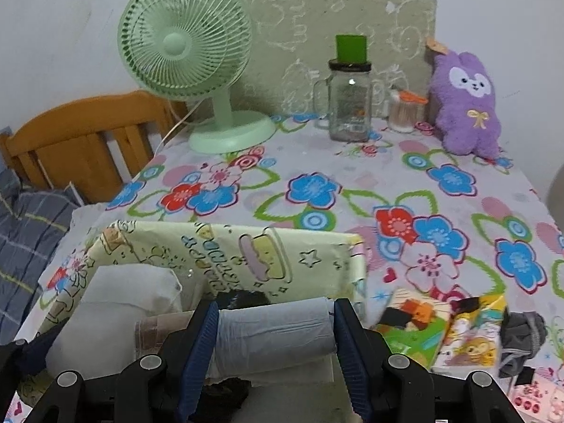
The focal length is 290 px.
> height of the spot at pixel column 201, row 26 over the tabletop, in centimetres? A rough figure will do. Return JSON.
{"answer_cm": 23}
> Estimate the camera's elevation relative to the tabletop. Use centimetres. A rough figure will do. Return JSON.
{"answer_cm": 22}
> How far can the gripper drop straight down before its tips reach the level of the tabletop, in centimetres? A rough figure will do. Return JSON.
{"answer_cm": 11}
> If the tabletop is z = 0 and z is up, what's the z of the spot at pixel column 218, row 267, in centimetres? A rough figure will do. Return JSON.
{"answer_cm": 6}
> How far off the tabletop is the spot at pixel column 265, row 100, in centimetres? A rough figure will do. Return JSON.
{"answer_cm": 4}
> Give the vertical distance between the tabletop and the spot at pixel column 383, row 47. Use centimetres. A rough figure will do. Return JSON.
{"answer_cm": 16}
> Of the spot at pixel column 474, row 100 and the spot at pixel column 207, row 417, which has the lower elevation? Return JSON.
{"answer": "spot at pixel column 207, row 417"}
